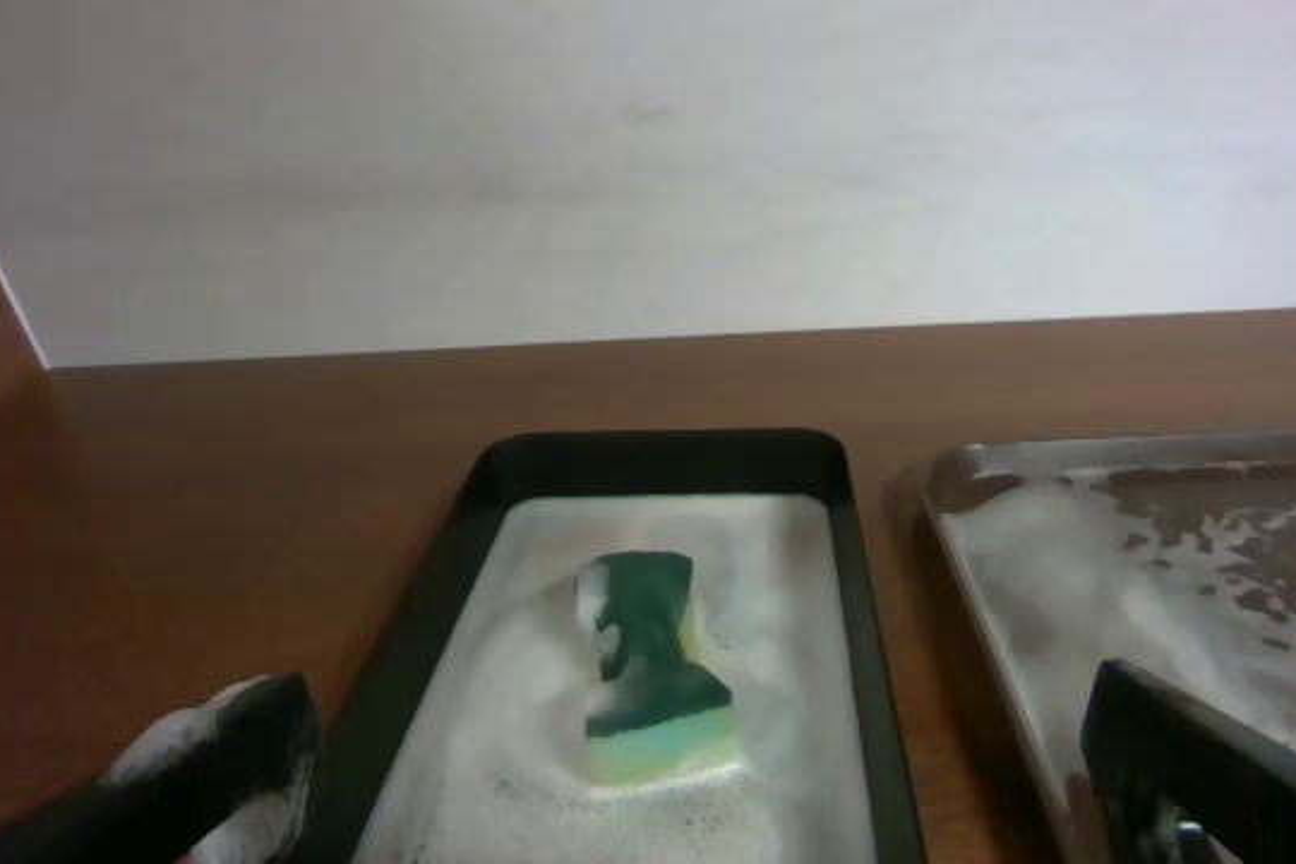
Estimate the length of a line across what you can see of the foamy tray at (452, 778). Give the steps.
Real size ≈ 20.0 cm
Edges: (380, 645), (879, 645)
Apparent size = 879 - 380 = 499 px
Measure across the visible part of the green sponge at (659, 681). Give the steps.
Real size ≈ 9.0 cm
Edges: (651, 553), (666, 778)
Apparent size = √((666 - 651)² + (778 - 553)²) = 225 px
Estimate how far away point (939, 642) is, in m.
0.33
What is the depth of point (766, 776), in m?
0.27
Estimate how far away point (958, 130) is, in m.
0.56
